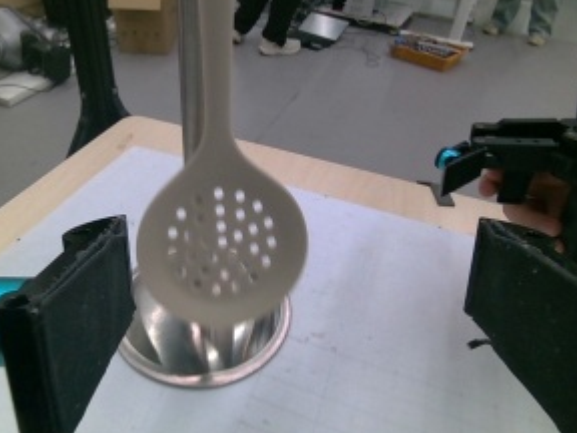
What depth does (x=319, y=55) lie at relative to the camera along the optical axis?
8.962 feet

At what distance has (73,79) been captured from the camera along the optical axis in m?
2.044

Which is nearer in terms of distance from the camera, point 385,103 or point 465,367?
point 465,367

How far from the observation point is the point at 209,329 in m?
0.335

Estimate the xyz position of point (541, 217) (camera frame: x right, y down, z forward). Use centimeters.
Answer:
(17.8, 0.1, 32.0)

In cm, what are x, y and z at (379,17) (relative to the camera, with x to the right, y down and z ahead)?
(67.1, -148.2, 328.2)

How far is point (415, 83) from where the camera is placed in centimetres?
249.8

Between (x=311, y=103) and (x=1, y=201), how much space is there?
1417 millimetres

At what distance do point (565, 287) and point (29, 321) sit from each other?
0.278ft

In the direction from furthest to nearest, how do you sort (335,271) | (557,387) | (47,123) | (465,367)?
(47,123)
(335,271)
(465,367)
(557,387)

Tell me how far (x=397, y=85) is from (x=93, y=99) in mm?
1755

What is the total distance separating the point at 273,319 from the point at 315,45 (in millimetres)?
2784

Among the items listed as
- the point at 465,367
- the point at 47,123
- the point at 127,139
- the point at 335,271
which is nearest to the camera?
the point at 465,367

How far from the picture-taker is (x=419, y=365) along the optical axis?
33.8cm

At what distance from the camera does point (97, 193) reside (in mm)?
447

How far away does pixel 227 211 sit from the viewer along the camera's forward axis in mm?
248

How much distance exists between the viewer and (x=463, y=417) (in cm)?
31.0

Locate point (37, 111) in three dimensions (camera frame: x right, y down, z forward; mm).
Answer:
(-1087, -456, 1789)

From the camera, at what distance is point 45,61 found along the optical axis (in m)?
1.885

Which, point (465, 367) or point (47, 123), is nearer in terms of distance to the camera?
point (465, 367)

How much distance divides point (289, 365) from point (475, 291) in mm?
245

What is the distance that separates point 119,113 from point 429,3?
3268mm

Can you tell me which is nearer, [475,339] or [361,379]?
[361,379]
